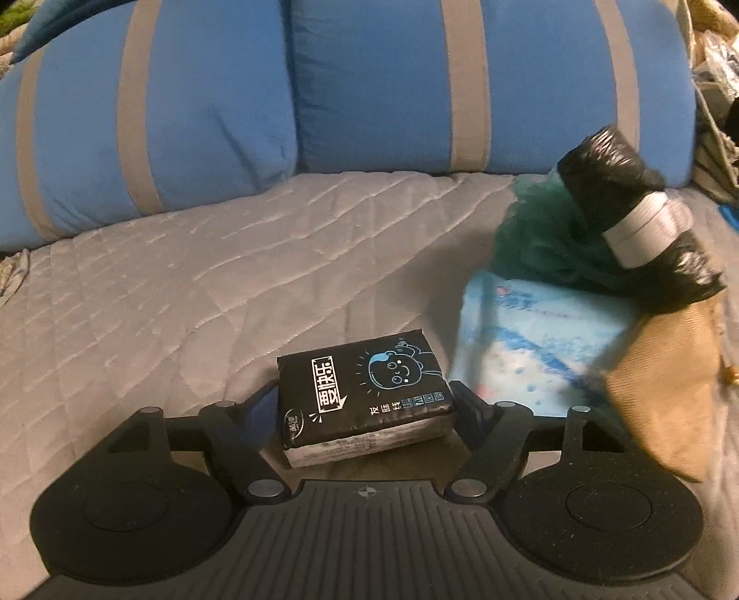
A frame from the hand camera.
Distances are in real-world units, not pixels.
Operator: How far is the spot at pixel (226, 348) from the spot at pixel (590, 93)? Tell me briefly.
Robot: About 44.0 cm apart.
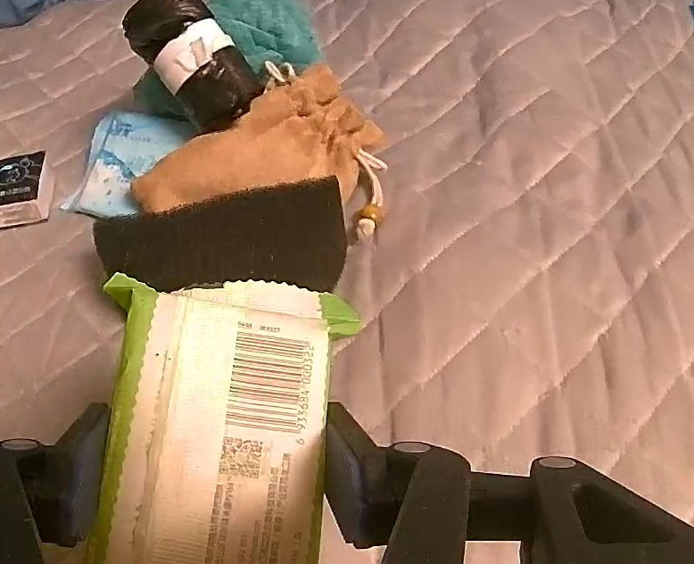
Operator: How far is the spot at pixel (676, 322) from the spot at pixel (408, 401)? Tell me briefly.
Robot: About 13.9 cm apart.
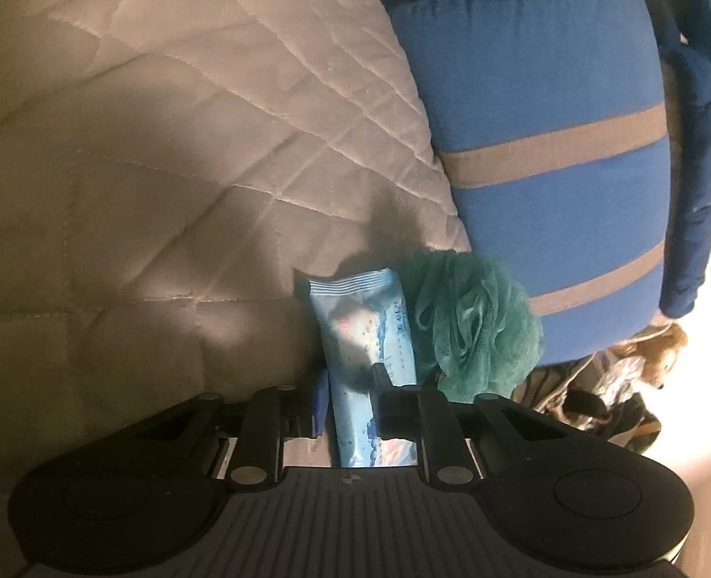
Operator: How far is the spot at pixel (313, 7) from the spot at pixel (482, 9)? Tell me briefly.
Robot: About 18.2 cm apart.
